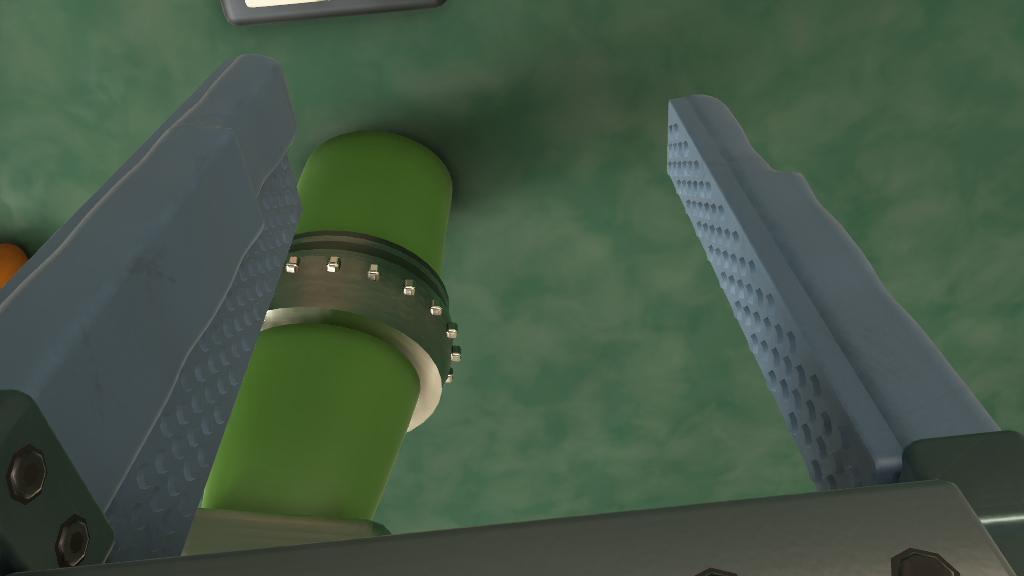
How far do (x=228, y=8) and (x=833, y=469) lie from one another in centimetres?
43.7

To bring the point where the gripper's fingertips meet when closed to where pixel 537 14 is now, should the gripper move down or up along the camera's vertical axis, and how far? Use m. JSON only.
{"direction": "up", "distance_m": 0.135}

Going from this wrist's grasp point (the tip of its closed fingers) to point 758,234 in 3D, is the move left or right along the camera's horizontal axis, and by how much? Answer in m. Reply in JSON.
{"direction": "right", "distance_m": 0.044}

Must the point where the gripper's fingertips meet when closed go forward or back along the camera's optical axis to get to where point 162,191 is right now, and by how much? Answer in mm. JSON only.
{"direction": "back", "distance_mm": 64}

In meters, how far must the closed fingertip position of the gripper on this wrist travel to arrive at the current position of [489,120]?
0.34

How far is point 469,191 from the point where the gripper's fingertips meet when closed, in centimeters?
36.5

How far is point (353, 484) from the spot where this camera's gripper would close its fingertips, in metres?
0.17

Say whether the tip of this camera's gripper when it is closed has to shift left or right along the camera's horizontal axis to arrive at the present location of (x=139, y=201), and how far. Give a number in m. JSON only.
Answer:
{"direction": "left", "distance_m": 0.041}

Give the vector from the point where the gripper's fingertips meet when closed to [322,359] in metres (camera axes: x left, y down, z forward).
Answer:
(0.073, 0.059, 0.159)

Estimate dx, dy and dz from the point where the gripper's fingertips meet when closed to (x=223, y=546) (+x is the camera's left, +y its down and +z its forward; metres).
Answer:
(0.085, 0.111, 0.080)

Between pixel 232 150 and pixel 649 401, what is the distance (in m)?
0.56

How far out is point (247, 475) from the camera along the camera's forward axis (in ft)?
0.93

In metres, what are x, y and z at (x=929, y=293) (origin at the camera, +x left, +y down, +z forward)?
(-0.316, 0.004, 0.583)

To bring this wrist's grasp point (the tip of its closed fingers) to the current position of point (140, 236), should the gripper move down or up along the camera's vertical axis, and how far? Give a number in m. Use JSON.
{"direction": "down", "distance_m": 0.022}

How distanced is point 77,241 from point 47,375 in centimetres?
2.5

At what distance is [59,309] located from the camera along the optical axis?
0.264 ft

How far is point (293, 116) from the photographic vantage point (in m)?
0.15

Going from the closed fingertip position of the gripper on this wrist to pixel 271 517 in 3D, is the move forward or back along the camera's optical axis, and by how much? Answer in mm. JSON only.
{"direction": "forward", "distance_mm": 93}

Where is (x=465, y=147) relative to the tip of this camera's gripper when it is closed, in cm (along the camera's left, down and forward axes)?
(2.4, -6.5, 34.4)

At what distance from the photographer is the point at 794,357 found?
0.10 meters
